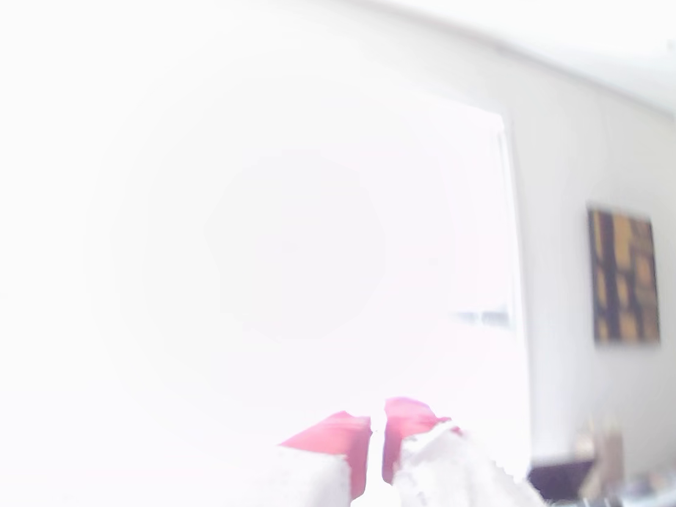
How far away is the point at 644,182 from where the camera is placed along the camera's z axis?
1.942 metres

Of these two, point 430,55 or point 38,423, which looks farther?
point 430,55

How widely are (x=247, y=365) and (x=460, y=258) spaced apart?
0.522m

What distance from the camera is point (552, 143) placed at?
178.4 centimetres

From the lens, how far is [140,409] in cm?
116.9

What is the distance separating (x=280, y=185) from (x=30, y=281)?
0.497 metres

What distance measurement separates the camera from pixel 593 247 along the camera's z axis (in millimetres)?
1765

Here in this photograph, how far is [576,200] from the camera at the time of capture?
1774 mm

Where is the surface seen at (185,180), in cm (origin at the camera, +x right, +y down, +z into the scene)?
(-26.7, -13.0, 130.9)

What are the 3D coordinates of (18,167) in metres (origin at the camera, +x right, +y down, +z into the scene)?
(-0.537, -0.148, 1.172)

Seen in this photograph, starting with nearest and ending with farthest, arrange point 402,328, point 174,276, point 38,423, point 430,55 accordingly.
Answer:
1. point 38,423
2. point 174,276
3. point 402,328
4. point 430,55

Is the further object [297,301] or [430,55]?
[430,55]

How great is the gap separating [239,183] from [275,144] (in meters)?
0.113

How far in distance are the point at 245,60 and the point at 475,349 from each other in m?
0.741

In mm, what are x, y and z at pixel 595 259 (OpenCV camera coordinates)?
(631, 12, 1755)

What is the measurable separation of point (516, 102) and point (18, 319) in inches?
48.72

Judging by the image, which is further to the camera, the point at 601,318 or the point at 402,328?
the point at 601,318

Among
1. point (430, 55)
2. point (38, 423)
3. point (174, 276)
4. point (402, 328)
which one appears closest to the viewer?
point (38, 423)

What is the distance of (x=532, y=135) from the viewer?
5.753 feet

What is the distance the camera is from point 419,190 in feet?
5.059

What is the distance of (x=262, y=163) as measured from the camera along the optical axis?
4.553 ft

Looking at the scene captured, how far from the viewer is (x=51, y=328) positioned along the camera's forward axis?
113.5 cm

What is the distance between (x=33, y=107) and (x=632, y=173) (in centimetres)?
152.2
